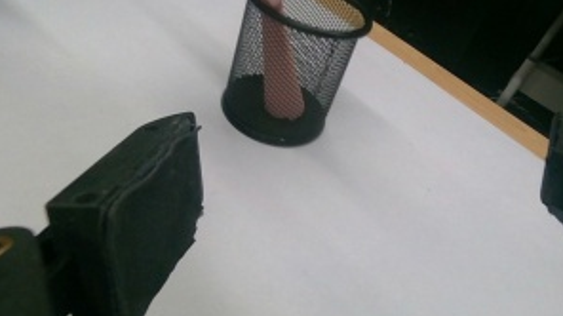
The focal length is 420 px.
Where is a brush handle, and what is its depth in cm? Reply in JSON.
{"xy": [280, 79], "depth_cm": 27.2}
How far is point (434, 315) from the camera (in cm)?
23.7
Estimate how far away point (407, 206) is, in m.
0.300
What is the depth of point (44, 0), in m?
0.338
